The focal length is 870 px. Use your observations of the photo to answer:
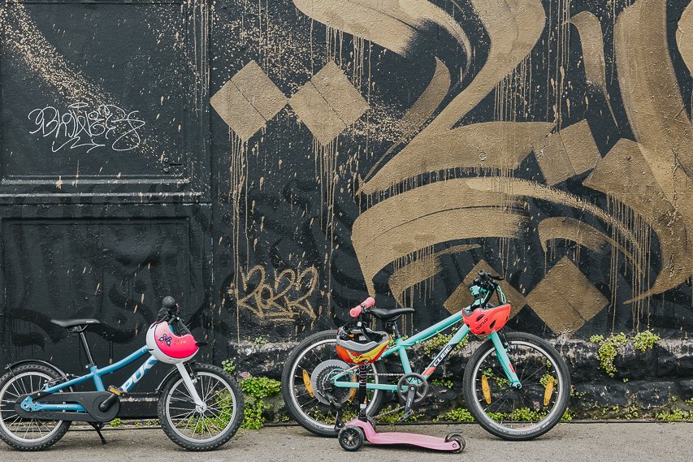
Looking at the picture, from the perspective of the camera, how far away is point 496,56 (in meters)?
6.51

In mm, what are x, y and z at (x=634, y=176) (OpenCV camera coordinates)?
(2175, -411, 6536)

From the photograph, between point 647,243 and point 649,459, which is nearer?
point 649,459

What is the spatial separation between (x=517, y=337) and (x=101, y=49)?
12.1 feet

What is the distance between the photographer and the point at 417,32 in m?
6.49

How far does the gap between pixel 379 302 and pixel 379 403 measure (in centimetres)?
77

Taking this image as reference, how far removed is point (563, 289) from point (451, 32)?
2114 mm

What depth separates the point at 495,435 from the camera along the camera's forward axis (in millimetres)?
6149

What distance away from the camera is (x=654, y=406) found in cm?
658

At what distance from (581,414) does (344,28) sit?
3427 mm

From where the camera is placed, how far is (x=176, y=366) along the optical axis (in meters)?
5.84

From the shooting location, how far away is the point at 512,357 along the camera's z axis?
6.40m

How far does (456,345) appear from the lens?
20.7 feet

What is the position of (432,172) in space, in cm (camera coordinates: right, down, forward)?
(65, -44, 653)

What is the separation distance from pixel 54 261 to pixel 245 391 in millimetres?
1721

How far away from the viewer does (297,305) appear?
654 centimetres

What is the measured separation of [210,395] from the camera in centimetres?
593

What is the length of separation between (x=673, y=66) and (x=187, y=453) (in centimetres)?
450

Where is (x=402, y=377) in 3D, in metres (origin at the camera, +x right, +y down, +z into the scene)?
(0.39, 1.03, 6.04)
